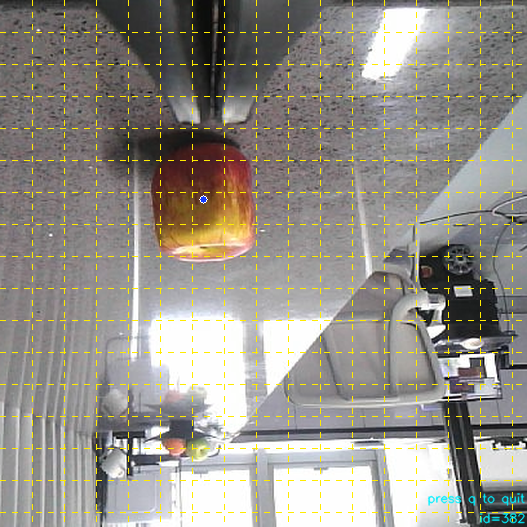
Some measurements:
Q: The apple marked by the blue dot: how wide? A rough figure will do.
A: 6 centimeters
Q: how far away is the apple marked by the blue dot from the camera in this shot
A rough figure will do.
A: 37 centimeters
